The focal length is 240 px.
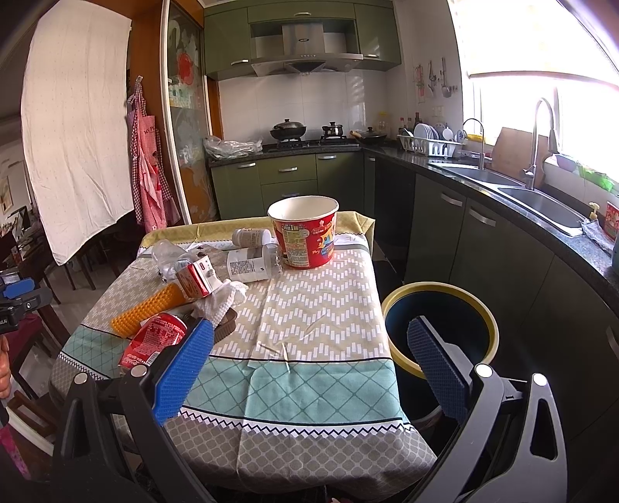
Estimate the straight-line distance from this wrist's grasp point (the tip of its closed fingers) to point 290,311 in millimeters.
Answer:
230

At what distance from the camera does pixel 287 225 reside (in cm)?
39.6

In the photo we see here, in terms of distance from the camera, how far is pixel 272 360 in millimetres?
276

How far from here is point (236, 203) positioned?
6.395 feet

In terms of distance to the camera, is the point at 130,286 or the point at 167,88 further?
the point at 167,88

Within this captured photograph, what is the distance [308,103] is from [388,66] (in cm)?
89.1

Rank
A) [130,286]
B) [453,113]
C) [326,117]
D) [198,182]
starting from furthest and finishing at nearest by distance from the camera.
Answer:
[326,117]
[198,182]
[453,113]
[130,286]

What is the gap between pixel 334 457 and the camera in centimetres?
16.5

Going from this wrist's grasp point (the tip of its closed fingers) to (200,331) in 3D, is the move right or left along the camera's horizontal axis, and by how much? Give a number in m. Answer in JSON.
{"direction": "left", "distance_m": 0.050}

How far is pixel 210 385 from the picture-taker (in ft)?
0.796

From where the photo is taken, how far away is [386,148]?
1611 millimetres

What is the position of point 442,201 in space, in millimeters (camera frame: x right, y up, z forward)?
(543, 216, 838)

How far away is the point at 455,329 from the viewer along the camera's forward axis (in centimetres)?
41.8

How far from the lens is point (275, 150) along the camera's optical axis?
6.061 ft

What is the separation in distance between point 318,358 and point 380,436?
0.412ft

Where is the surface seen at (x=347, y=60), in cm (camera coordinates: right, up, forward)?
(34.2, 164.8, 149.3)

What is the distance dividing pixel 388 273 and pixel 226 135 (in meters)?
1.978

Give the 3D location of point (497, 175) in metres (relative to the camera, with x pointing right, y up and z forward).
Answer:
(0.959, 0.405, 0.866)

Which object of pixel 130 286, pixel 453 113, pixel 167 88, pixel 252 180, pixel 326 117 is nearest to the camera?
pixel 130 286

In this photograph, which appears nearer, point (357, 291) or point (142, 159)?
point (357, 291)

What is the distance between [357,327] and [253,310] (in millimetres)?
162

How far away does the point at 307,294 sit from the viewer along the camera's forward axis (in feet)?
1.266

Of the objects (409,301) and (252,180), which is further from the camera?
(252,180)

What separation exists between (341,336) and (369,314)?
0.057 meters

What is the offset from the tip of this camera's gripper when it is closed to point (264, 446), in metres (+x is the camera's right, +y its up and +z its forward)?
(-0.044, -0.153, 0.049)

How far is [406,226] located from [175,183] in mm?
1383

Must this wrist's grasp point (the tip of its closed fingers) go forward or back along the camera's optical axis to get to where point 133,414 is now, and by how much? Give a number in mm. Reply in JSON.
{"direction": "back", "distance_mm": 86}
